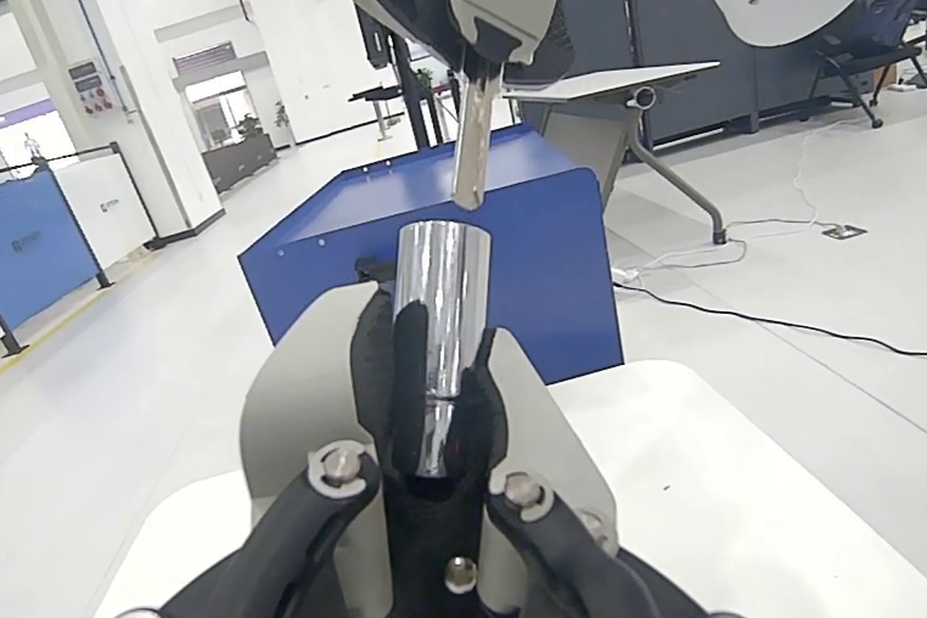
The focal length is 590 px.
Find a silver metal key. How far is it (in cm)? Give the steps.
Pixel: (472, 145)
Edge pixels: (465, 208), (483, 76)
Size in pixels = √((483 - 465)² + (208 - 76)²) = 133 px
Real size ≈ 2.9 cm
Distance = focal length × real size / size in pixels = 590 × 2.9 / 133 = 12.9 cm
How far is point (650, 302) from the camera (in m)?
2.201
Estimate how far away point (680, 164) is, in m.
3.770
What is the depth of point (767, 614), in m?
0.341
